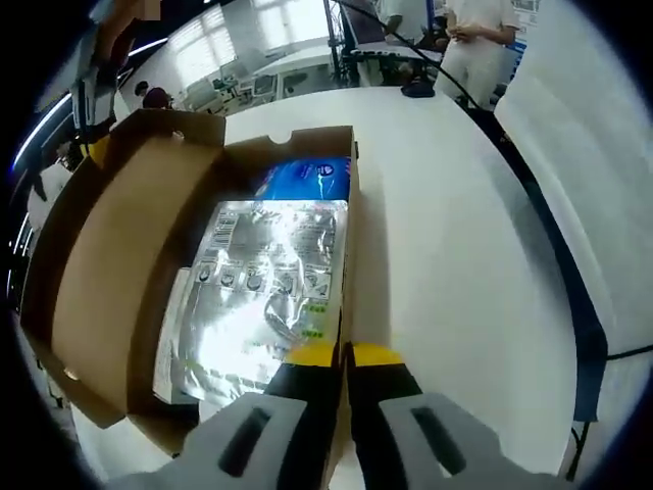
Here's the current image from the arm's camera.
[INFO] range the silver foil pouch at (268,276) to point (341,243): 5.4 cm
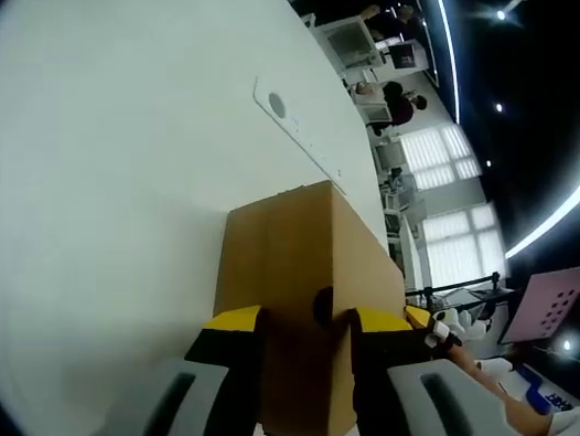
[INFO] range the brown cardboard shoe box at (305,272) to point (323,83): 59.0 cm
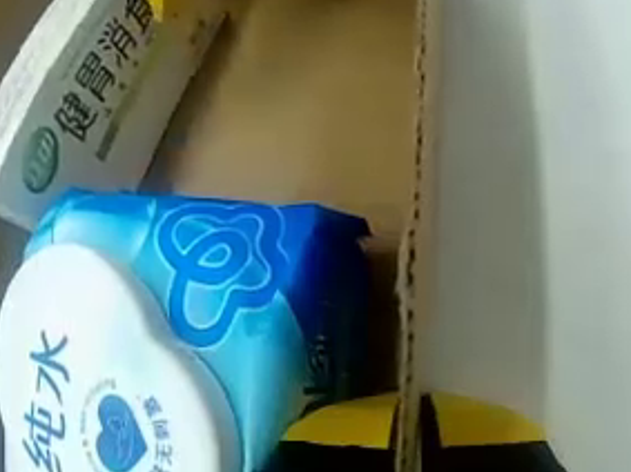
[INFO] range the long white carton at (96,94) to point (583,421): 17.8 cm
